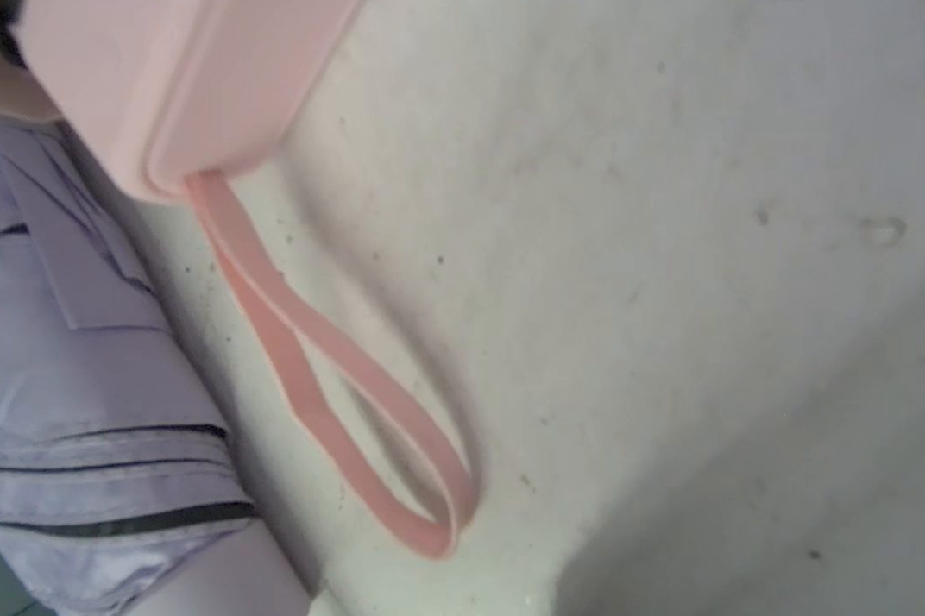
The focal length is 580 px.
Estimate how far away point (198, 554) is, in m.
0.114
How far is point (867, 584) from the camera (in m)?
0.072
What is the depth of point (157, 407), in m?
0.113
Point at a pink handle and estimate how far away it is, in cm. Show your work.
Position in the image: (283, 318)
Edges: (207, 234), (458, 532)
Apparent span = sqrt((458 - 207)^2 + (532 - 234)^2) = 390 px
Real span ≈ 6.1 cm
Depth = focal length * real span / apparent span = 580 * 6.1 / 390 = 9.1 cm
